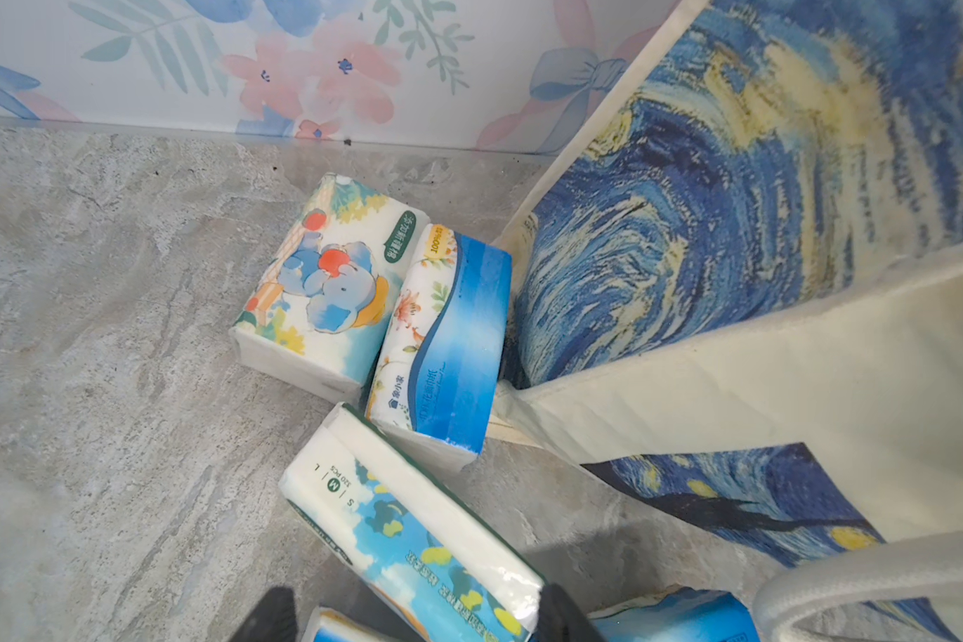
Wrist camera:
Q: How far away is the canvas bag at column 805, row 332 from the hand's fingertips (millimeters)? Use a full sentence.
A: Measured at the fingertips, my distance to the canvas bag at column 805, row 332 is 145 millimeters.
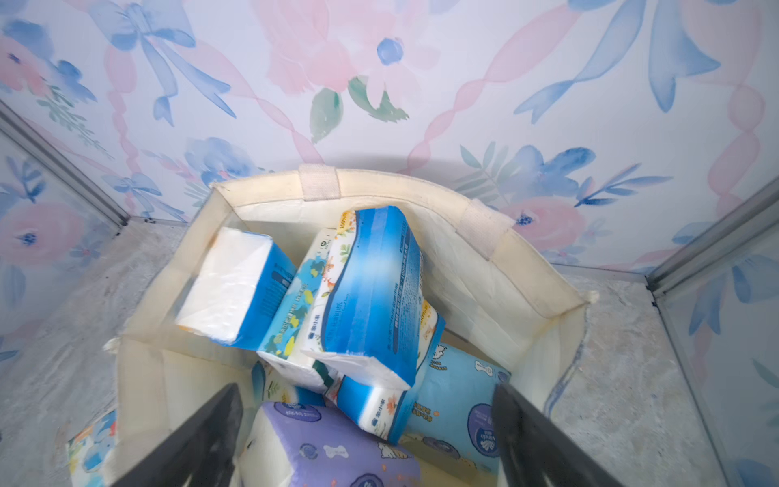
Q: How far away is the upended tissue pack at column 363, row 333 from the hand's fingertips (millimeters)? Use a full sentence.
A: Measured at the fingertips, my distance to the upended tissue pack at column 363, row 333 is 99 millimeters.
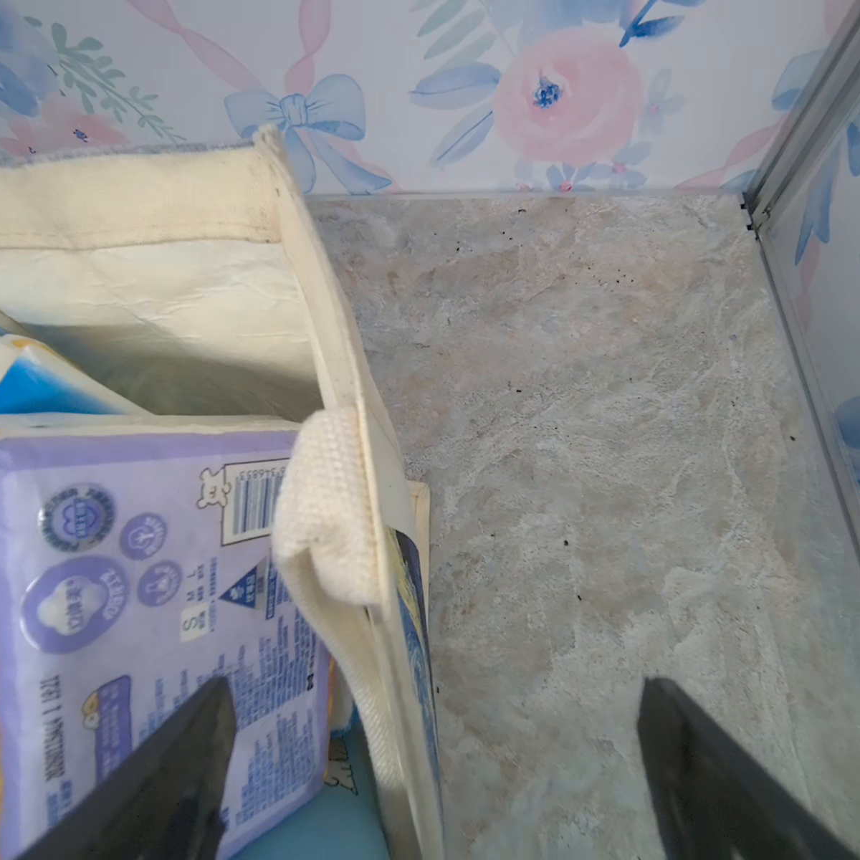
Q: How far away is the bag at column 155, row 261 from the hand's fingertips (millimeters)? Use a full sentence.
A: Measured at the fingertips, my distance to the bag at column 155, row 261 is 167 millimeters.
